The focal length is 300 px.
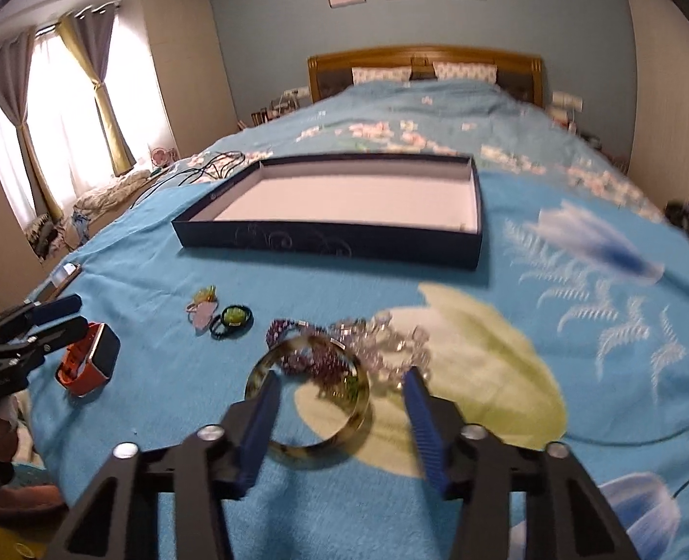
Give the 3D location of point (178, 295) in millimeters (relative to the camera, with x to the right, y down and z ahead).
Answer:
(-142, 11, 227)

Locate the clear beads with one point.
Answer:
(387, 341)

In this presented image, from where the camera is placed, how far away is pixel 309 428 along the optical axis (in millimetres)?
128

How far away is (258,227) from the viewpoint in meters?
0.241

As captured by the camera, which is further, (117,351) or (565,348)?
(117,351)

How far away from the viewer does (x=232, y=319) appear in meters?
0.185

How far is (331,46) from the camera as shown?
1.884 m

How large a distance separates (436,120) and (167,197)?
97.1 centimetres

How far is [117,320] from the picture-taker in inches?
8.36

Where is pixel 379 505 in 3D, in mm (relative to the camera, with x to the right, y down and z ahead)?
(15, 90, 95)

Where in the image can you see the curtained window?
(57, 103)

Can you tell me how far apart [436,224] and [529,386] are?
16.5cm

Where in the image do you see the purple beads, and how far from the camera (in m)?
[310,360], 0.149 m

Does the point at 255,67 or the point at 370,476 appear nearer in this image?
the point at 370,476

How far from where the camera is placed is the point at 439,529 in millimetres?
82

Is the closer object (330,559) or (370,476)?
(330,559)

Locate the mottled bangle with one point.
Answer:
(310, 404)

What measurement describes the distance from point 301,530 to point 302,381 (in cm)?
7.8

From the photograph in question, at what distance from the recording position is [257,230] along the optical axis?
0.245 m

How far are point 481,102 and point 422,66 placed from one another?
0.660 meters

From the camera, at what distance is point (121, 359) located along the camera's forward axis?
17.6 centimetres
